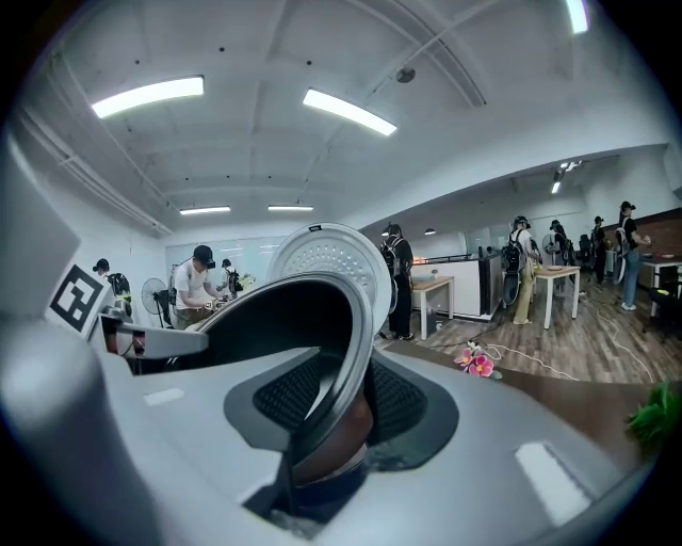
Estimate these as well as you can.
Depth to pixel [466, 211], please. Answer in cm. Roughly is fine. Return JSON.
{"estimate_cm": 496}
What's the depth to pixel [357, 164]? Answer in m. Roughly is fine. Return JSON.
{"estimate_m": 3.58}
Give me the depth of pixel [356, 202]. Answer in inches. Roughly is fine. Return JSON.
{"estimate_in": 170}
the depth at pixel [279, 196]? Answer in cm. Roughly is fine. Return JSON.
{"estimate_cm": 467}
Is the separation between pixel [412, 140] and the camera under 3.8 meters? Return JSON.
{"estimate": true}
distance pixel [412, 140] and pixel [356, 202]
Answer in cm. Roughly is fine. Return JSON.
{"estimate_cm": 218}
